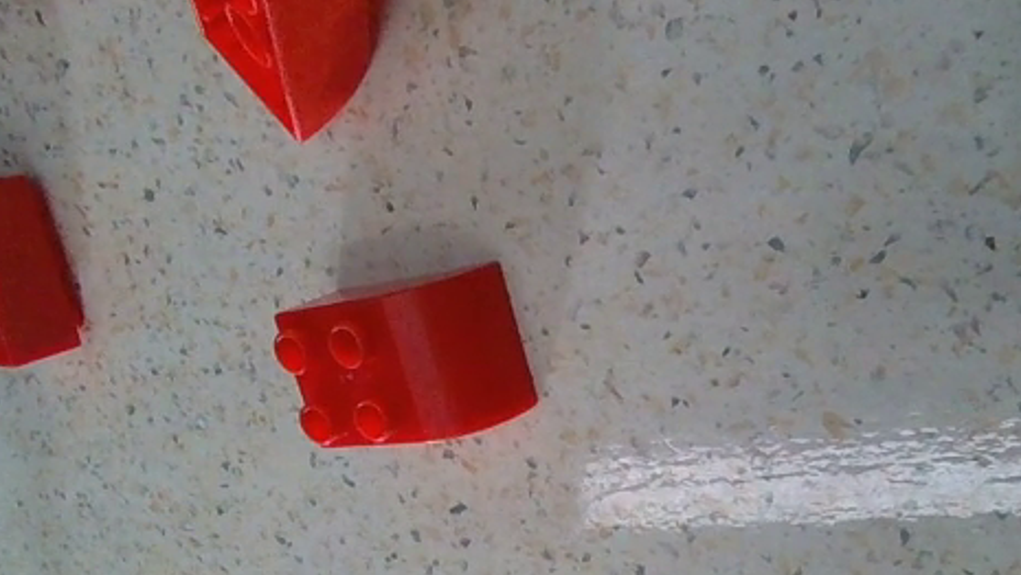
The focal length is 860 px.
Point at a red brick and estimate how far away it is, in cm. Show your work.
Location: (405, 356)
Endpoints: (300, 392), (522, 339)
Apparent size = sqrt((522 - 300)^2 + (392 - 339)^2) = 228 px
True size ≈ 4.9 cm
Depth = focal length * true size / apparent size = 860 * 4.9 / 228 = 18.5 cm
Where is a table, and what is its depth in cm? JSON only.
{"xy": [923, 178], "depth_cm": 13.5}
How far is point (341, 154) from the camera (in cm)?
18.3
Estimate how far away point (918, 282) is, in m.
0.141
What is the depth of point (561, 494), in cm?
19.1
